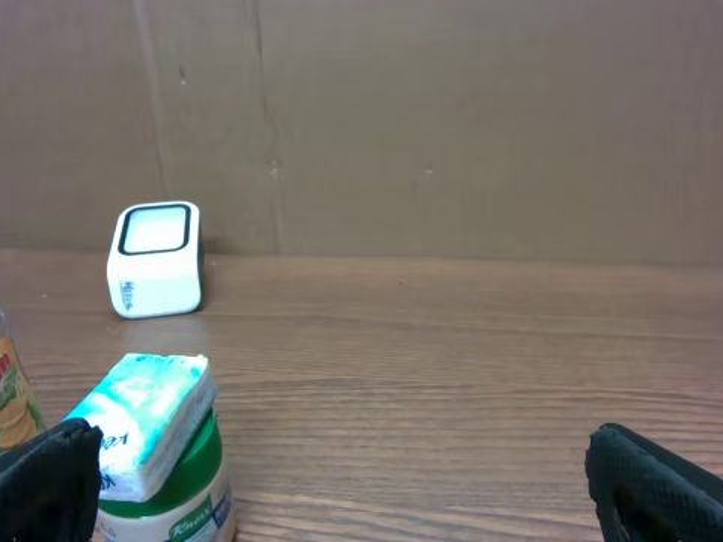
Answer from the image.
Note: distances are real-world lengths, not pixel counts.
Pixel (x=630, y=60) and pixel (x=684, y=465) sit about 54.9 centimeters from each other.
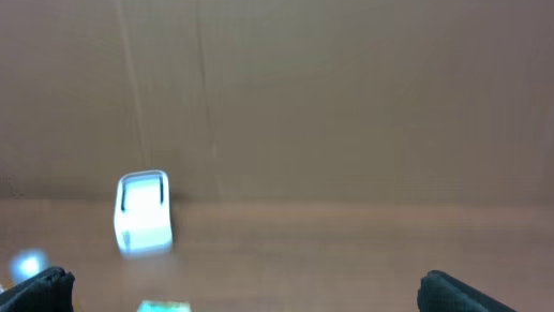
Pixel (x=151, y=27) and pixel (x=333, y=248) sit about 48.2 centimeters from each other.
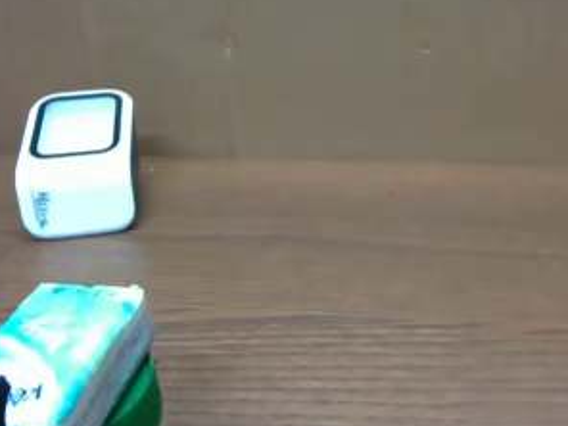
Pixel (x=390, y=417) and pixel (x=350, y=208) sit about 23.8 centimeters from each other.
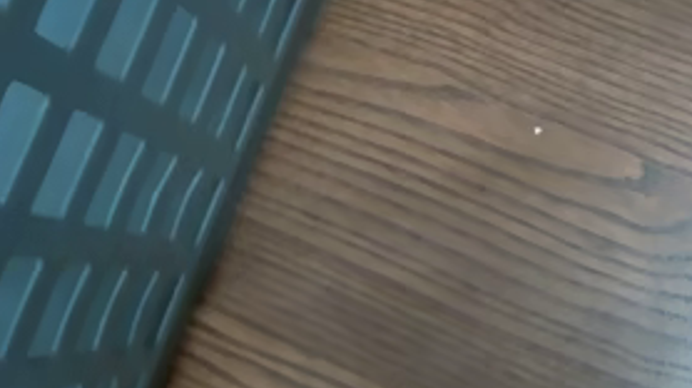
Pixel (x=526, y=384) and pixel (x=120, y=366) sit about 14.3 centimeters from each other.
